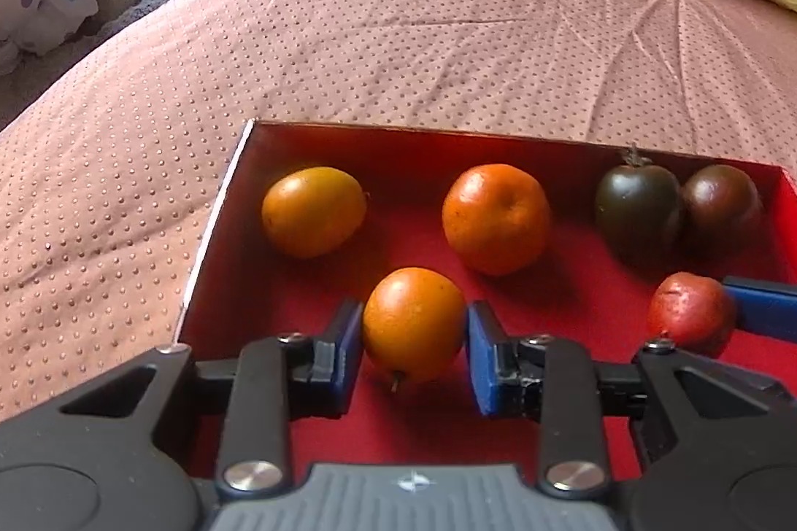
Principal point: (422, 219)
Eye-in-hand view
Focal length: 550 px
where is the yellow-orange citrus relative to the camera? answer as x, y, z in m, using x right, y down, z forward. (-0.035, 0.008, 0.186)
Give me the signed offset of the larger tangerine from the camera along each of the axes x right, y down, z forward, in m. (0.027, 0.011, 0.186)
